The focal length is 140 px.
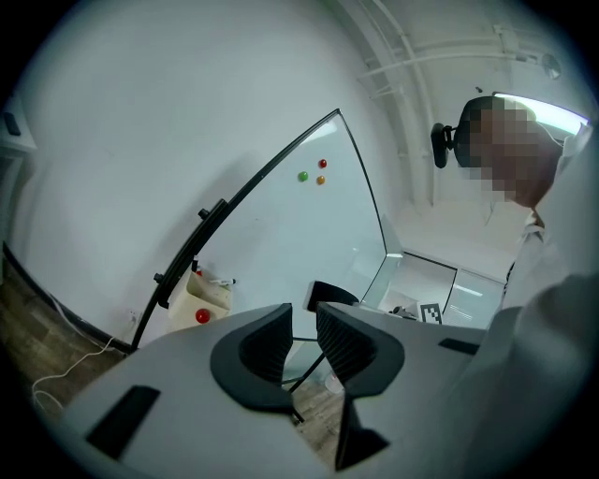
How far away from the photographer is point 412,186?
6.592ft

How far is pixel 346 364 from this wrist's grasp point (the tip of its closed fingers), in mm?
53

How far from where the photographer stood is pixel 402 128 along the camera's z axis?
1.450m

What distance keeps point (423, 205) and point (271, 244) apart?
9.752 feet

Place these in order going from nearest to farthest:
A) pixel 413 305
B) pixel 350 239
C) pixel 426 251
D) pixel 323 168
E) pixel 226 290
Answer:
pixel 413 305, pixel 226 290, pixel 323 168, pixel 350 239, pixel 426 251

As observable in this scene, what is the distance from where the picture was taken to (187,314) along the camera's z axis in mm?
220

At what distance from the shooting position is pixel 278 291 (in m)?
0.489

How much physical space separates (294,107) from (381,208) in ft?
4.991

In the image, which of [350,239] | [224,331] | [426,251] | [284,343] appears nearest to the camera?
[224,331]

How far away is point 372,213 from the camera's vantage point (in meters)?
0.786

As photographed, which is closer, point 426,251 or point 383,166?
point 383,166

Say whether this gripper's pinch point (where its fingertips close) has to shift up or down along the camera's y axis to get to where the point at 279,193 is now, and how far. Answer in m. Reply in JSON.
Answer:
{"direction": "up", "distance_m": 0.183}

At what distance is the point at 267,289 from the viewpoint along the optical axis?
1.496ft

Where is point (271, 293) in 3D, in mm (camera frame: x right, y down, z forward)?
(-101, 197, 472)

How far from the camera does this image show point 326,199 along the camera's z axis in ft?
1.713

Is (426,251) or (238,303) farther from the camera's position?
(426,251)

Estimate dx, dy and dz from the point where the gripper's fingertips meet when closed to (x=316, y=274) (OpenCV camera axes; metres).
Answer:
(0.062, 0.108, 0.488)

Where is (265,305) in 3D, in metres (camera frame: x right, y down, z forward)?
(-0.126, 0.243, 0.467)

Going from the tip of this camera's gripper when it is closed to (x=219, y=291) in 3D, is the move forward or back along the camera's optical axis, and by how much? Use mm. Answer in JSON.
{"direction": "forward", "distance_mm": 197}

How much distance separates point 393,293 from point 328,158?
2319 millimetres

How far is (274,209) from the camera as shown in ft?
1.323

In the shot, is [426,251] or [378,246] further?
[426,251]

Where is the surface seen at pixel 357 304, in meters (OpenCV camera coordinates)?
(0.103, 0.121, 0.230)

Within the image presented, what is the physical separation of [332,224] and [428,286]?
7.423 feet

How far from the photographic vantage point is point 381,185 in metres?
1.566

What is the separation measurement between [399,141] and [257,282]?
261.5 centimetres

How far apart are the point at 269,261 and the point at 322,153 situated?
0.415 metres
